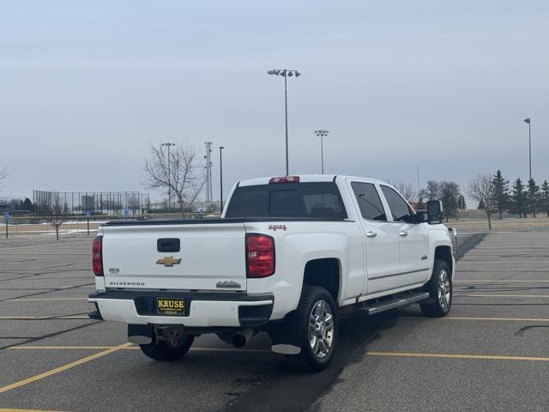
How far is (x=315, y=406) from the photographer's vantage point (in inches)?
229

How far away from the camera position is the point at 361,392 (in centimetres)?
618

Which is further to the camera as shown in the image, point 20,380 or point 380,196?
point 380,196

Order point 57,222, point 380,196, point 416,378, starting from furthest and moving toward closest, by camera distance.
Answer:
1. point 57,222
2. point 380,196
3. point 416,378

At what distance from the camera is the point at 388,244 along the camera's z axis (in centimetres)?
865

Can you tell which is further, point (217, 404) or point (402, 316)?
point (402, 316)

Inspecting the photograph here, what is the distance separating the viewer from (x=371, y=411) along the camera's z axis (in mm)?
5629

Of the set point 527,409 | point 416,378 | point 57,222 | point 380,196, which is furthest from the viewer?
point 57,222

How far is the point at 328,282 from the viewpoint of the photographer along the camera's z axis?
7.51 metres

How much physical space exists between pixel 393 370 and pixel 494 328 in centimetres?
278

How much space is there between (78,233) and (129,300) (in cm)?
4697

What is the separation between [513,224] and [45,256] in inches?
1719

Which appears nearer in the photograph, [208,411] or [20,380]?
[208,411]

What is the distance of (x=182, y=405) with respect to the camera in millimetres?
5938

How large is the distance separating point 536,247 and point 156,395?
75.8ft

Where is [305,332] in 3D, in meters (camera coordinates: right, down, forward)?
(0.29, 1.19, 6.66)

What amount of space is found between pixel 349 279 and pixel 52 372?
3.22 m

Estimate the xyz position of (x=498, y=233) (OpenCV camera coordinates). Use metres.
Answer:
(12.80, 1.59, 40.50)

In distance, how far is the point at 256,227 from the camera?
6.28m

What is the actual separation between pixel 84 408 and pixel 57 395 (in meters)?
0.58

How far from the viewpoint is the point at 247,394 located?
6246mm

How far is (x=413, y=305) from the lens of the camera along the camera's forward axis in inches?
457

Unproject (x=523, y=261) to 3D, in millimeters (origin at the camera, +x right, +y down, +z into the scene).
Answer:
(7110, 1579, 20250)
